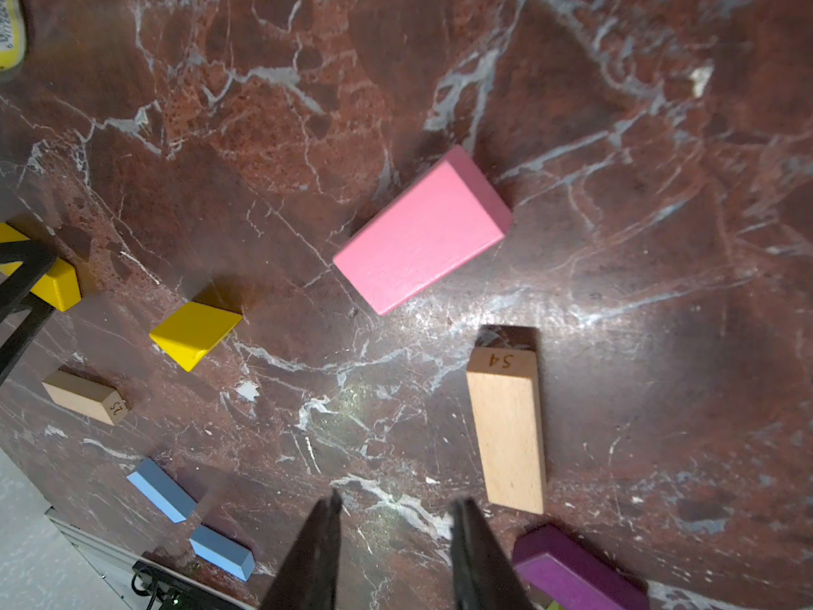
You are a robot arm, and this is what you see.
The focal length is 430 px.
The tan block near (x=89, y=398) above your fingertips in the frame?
Yes.
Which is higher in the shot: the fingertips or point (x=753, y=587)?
The fingertips are higher in the shot.
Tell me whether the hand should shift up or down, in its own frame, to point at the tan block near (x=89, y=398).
In gripper coordinates, the vertical direction toward the tan block near (x=89, y=398) is down.
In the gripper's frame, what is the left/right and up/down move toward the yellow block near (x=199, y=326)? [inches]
Go 4.0 in left and 1.4 in down.
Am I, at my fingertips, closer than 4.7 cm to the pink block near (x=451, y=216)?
No.
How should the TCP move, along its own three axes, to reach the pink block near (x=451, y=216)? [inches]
It's 0.7 in right, 1.6 in up and 2.6 in forward in the gripper's frame.
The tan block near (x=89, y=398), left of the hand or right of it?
I'd say left.
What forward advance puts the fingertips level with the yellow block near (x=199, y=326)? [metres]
Roughly 0.121 m ahead of the tips.
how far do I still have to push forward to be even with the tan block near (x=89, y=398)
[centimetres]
I'd say 19.4 cm.
